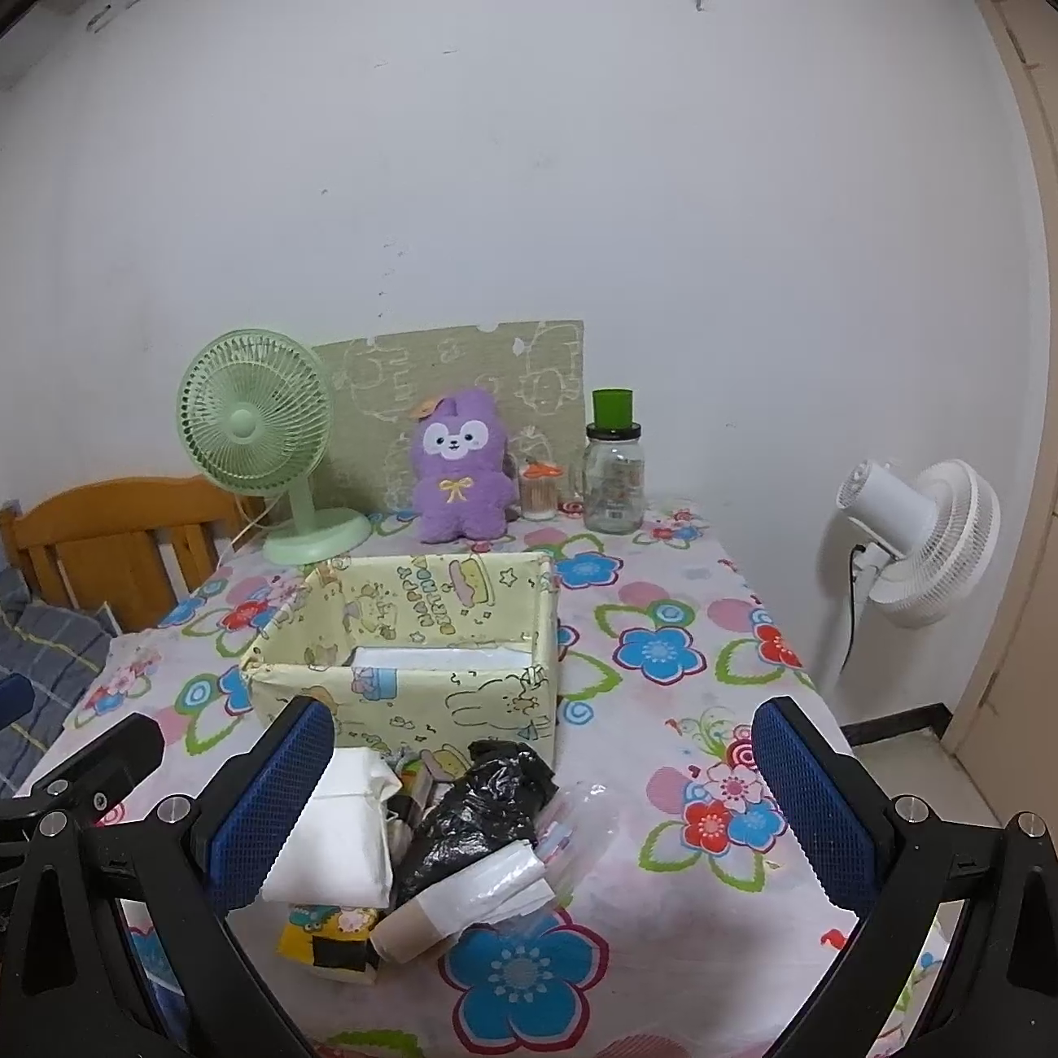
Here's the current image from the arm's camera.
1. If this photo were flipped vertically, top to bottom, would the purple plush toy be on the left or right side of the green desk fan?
right
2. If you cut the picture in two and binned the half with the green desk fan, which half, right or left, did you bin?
left
